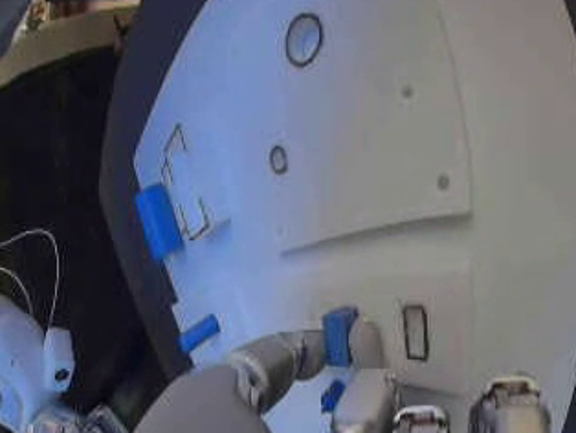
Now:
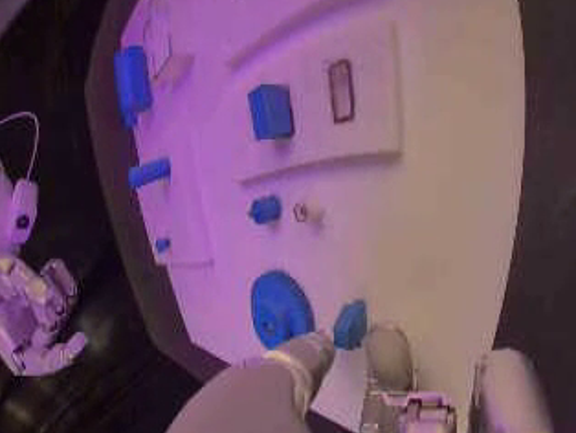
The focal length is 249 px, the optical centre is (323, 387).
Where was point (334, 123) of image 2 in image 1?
[407, 358]
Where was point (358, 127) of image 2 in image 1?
[431, 368]
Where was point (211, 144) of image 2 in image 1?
[263, 317]
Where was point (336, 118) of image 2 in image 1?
[409, 354]
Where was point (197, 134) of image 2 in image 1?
[244, 301]
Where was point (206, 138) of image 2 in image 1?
[256, 309]
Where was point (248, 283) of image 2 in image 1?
out of view
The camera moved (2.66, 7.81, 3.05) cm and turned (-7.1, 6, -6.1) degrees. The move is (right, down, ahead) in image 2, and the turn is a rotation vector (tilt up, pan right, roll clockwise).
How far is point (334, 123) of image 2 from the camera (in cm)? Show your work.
In image 1: (407, 358)
Lens distortion: small
Corrected for the turn = (407, 358) rotated by (7.1, -6, 6.1) degrees = (384, 335)
Parallax in y = 335 − 123 = 212 px
Pixels from centre = 335 − 387 = -52 px
Depth = (focal length × move down − pixels from centre × move ahead) ÷ parallax = (249 × 7.81 − (-52) × 3.05) ÷ 212 = (1944.69 − (-158.6)) ÷ 212 = 2103.29 ÷ 212 = 9.9 cm
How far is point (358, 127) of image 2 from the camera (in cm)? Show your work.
In image 1: (431, 368)
Lens distortion: too large to triangulate
Depth ≈ 9.0 cm
